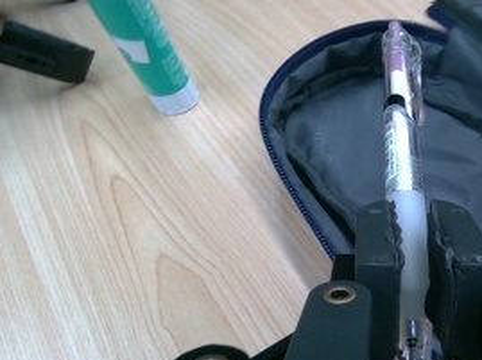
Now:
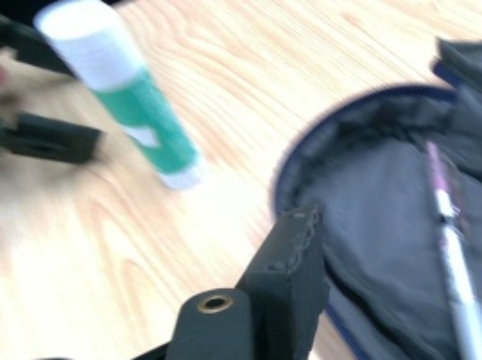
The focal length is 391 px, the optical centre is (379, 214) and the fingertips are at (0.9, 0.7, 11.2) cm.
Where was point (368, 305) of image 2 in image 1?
[345, 221]
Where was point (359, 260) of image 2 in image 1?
[340, 183]
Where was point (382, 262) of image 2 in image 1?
[360, 185]
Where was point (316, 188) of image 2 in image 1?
[303, 115]
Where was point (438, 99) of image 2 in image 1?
[429, 40]
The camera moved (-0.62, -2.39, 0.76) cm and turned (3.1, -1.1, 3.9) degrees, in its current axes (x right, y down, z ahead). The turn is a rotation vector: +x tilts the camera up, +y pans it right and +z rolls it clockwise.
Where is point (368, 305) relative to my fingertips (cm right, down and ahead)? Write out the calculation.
Match in image 1: (345, 221)
Lens distortion: small
Corrected for the turn = (345, 221) rotated by (-3.1, 1.1, -3.9) degrees = (354, 244)
Parallax in y = 244 − 305 = -61 px
Pixels from centre = 244 − 214 = 30 px
Depth = (focal length × move down − pixels from centre × move ahead) / parallax = (391 × (-2.39) − 30 × 0.76) / (-61) = (-934.49 − 22.8) / (-61) = -957.29 / (-61) = 15.7 cm
Right of the camera = (x − centre x) × depth / focal length = (368 − 379) × 15.7 / 391 = -0.4 cm
Down from the camera = (y − centre y) × depth / focal length = (305 − 214) × 15.7 / 391 = 3.7 cm
Offset = (right, down, depth) − fingertips = (-0.4, 3.7, 15.7) − (0.9, 0.7, 11.2) = (-1.3, 3.0, 4.5) cm
Would the fingertips close on that exact spot? no
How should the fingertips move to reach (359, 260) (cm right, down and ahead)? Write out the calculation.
Match in image 1: (340, 183)
Lens distortion: small
Corrected for the turn = (340, 183) rotated by (-3.1, 1.1, -3.9) degrees = (346, 207)
Parallax in y = 207 − 260 = -53 px
Pixels from centre = 207 − 214 = -7 px
Depth = (focal length × move down − pixels from centre × move ahead) / parallax = (391 × (-2.39) − (-7) × 0.76) / (-53) = (-934.49 − (-5.32)) / (-53) = -929.17 / (-53) = 17.5 cm
Right of the camera = (x − centre x) × depth / focal length = (359 − 379) × 17.5 / 391 = -0.9 cm
Down from the camera = (y − centre y) × depth / focal length = (260 − 214) × 17.5 / 391 = 2.1 cm
Offset = (right, down, depth) − fingertips = (-0.9, 2.1, 17.5) − (0.9, 0.7, 11.2) = (-1.8, 1.4, 6.3) cm
Would the fingertips close on that exact spot? no
